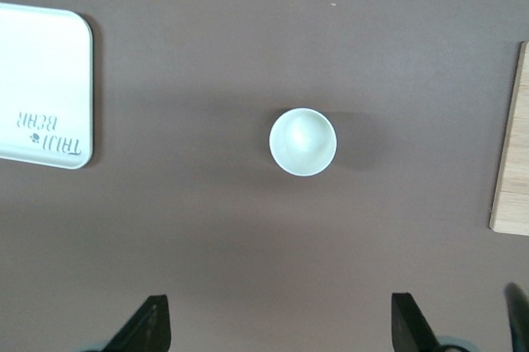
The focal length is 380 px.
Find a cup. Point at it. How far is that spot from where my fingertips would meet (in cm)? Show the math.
Where the fingertips would meet: at (279, 298), depth ≈ 16.4 cm
Cup: at (304, 142), depth ≈ 49.2 cm
Ahead = object depth − fingertip depth = 49.2 − 16.4 = 32.8 cm
Right of the fingertips ≈ 1.0 cm
Down from the fingertips ≈ -8.4 cm
Straight-line distance = √(ahead² + right² + down²) = √(32.8² + 1.0² + (-8.4)²) = 33.9 cm
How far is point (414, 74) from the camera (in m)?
0.471
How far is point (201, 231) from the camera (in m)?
0.555
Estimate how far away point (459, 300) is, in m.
0.524
